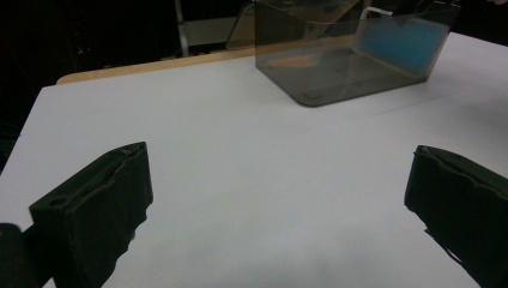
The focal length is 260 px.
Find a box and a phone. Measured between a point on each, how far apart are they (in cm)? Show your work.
Box: pixel (336, 66), depth ≈ 29.4 cm
Phone: pixel (397, 40), depth ≈ 30.9 cm
Gap across the image ≈ 8.7 cm
Depth gap = 30.9 − 29.4 = 1.5 cm
Distance = √(gap across the image² + depth gap²) = √(8.7² + 1.5²) = 8.8 cm
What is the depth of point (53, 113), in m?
0.311
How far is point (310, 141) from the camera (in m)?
0.267
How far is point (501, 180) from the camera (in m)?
0.066
